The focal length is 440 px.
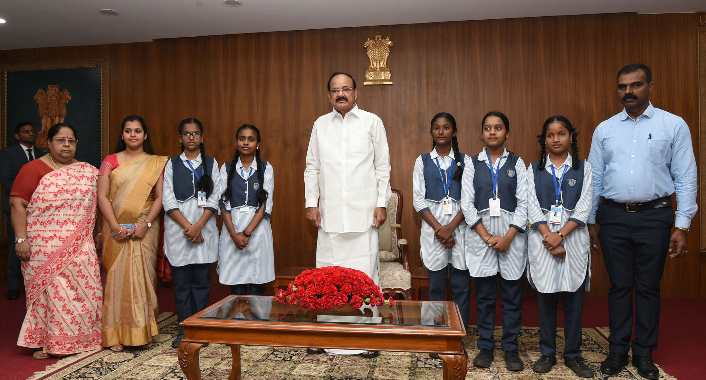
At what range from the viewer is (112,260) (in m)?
3.18

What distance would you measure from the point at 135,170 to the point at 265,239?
1076 mm

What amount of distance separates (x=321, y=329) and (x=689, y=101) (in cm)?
456

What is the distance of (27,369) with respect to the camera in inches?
108

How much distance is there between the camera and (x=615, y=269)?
2.76m

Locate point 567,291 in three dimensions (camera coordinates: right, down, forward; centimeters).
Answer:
(129, 61, 265)

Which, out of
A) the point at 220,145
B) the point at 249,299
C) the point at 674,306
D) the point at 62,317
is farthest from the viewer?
the point at 220,145

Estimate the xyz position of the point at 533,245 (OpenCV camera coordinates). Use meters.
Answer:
(1.12, 0.35, 2.74)

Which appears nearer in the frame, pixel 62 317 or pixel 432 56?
pixel 62 317

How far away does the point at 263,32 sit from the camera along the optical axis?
5.00 m

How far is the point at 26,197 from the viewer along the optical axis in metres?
3.05

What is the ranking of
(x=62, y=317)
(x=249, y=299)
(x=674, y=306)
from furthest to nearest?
(x=674, y=306), (x=62, y=317), (x=249, y=299)

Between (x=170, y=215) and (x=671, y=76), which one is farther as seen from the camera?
(x=671, y=76)

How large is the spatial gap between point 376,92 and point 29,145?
403 cm

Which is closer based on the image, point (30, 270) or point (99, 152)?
point (30, 270)

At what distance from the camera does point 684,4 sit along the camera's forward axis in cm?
424

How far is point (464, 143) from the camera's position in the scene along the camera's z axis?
4699 mm

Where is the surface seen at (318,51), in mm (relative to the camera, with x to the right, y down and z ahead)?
(-388, -1541, 4902)

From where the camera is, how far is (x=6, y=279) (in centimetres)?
556

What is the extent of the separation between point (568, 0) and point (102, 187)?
4320mm

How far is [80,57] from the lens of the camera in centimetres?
541

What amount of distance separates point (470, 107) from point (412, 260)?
174 cm

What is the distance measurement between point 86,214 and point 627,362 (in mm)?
3745
